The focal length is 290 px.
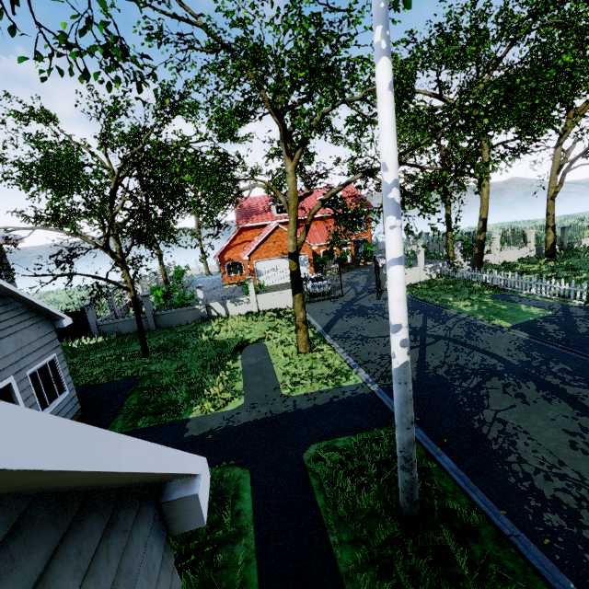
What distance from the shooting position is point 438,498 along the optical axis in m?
5.59

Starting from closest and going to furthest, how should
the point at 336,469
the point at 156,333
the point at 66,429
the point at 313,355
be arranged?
the point at 66,429, the point at 336,469, the point at 313,355, the point at 156,333

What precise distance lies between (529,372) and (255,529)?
9109 millimetres

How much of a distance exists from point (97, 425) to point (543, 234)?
147ft

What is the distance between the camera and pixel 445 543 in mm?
4801

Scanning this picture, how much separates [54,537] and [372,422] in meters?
7.76

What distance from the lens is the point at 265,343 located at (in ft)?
47.2

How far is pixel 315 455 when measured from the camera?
6938 mm

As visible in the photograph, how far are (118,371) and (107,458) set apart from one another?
14.3m

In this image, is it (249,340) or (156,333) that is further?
(156,333)

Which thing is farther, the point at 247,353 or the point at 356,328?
the point at 356,328

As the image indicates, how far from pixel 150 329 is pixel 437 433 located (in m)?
17.3

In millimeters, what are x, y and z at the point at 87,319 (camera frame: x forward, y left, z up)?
(18203, 12771, -1564)

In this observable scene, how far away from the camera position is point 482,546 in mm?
4723

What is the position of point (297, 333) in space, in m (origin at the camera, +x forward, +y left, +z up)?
(12.48, -0.14, -1.66)

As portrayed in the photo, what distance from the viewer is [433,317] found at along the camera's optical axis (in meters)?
14.9

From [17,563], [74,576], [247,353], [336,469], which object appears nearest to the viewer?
[17,563]

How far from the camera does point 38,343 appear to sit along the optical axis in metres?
8.38

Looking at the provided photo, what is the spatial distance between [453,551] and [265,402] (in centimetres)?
581

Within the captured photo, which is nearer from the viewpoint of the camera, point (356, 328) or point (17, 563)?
point (17, 563)

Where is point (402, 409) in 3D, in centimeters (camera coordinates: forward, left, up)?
(471, -173, -185)

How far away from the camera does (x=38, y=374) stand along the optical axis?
8211 millimetres

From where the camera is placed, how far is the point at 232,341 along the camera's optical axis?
14.3 m
